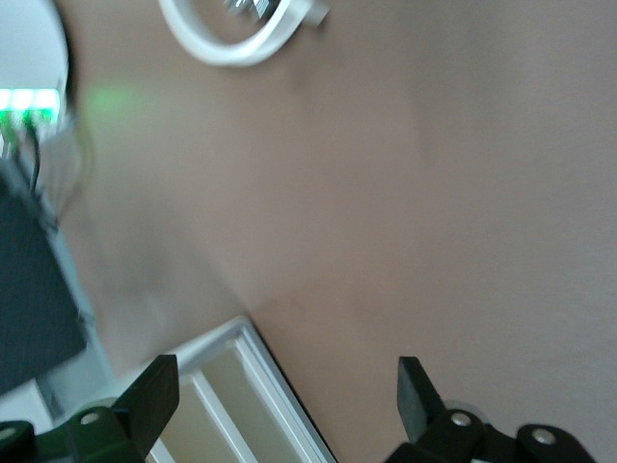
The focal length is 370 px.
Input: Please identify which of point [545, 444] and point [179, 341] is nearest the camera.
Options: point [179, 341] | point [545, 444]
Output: point [545, 444]
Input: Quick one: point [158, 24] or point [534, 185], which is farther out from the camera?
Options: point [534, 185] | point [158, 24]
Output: point [158, 24]
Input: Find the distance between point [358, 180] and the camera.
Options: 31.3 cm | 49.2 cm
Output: 31.3 cm
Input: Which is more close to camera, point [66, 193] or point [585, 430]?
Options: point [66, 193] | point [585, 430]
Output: point [585, 430]
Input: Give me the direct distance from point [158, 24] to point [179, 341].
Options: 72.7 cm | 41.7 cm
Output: 41.7 cm
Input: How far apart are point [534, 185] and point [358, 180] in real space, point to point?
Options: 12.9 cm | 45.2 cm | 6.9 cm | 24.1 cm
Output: 12.9 cm
